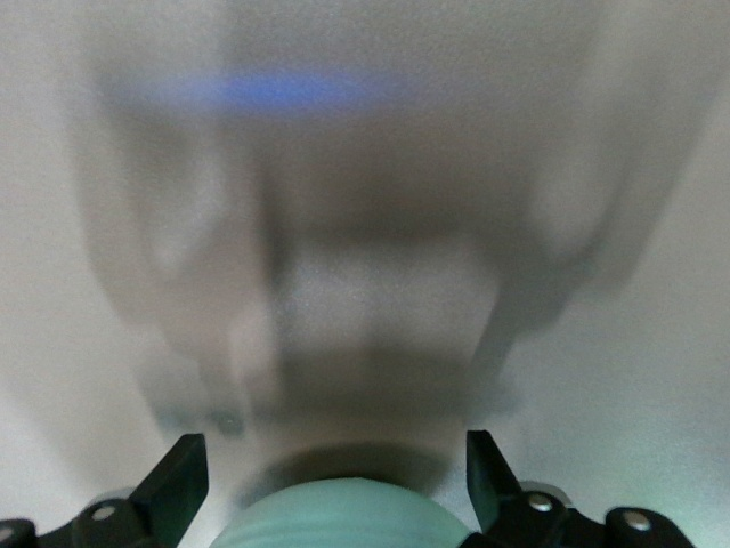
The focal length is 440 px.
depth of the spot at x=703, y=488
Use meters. 0.193
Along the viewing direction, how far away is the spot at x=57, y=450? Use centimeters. 17.2
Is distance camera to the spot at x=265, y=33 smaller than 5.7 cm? No
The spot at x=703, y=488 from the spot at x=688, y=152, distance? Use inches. 6.4
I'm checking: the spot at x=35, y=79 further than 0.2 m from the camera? No
